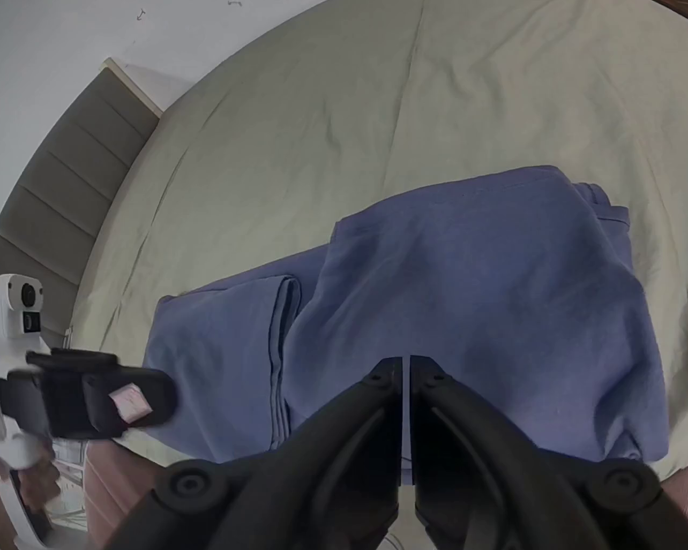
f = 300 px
I want to know how far the point at (536, 134) is from the camera.
19 centimeters
Does the point at (398, 24) appear closer to the camera than the point at (167, 35) in this picture? Answer yes or no.
yes
What's the range from the camera to the point at (471, 99)?
24 centimeters
At what distance from the camera does the point at (298, 88) appear?
43 centimeters
Quick one: depth of the point at (445, 498)?
7 centimeters
